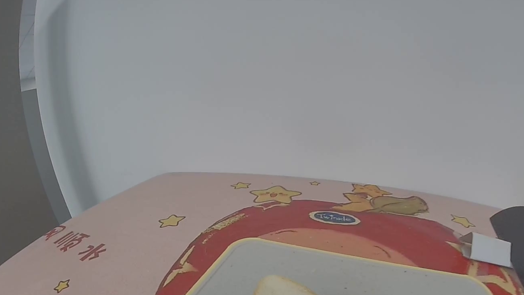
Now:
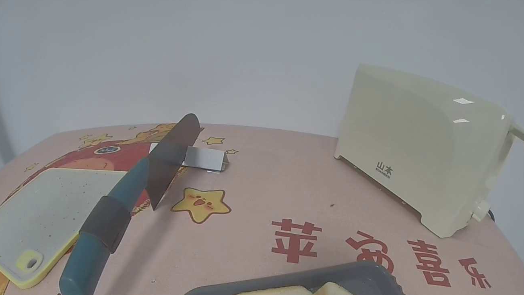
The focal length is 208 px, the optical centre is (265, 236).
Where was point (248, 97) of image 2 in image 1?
[417, 165]
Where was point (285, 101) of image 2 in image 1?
[448, 173]
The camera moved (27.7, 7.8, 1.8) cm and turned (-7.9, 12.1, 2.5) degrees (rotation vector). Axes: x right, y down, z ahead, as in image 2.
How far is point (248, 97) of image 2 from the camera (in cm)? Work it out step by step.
Same point in image 1: (417, 165)
Lens distortion: too large to triangulate
Estimated depth: about 40.1 cm
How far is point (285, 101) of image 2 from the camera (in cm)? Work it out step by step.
Same point in image 1: (448, 173)
Lens distortion: too large to triangulate
Estimated depth: about 39.7 cm
